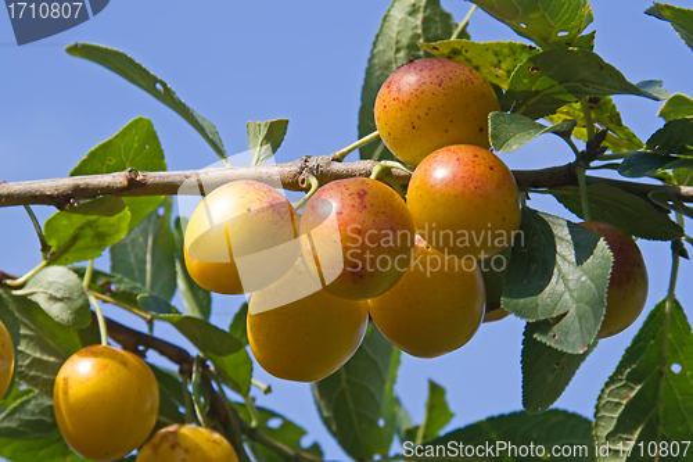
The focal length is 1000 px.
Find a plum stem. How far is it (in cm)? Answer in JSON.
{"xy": [94, 303], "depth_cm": 27.3}
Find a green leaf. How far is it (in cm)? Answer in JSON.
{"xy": [517, 437], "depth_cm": 29.9}
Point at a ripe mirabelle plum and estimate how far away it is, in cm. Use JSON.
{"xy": [433, 108], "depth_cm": 21.4}
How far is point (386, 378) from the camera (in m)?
0.333
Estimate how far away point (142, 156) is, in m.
0.261
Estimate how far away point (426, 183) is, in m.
0.205
